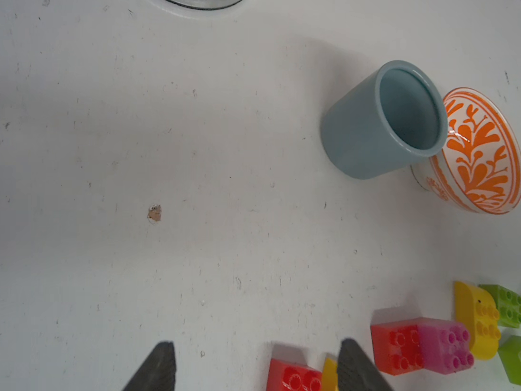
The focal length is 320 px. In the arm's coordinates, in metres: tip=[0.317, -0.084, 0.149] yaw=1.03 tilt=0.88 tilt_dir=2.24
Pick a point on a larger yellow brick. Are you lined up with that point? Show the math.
Larger yellow brick: at (477, 319)
Where the gripper would land if it went straight down: (162, 315)
Error right in the image ~ 0.285 m
Error up in the image ~ -0.011 m
Image right, in the arm's axes = (cos(yaw), sin(yaw)) = (cos(1.03), sin(1.03)) = (0.515, 0.857)
Image up, in the arm's axes = (-sin(yaw), cos(yaw)) = (-0.857, 0.515)
Move = error right * image right + error up * image up = 0.285 * (0.515, 0.857) + (-0.011) * (-0.857, 0.515) = (0.156, 0.239) m
Goal = tip + move = (0.317, -0.084) + (0.156, 0.239) = (0.473, 0.155) m
Distance to move = sqrt(0.156**2 + 0.239**2) = 0.285 m
Lined up (within 0.02 m)? 0.285 >= 0.02, so no
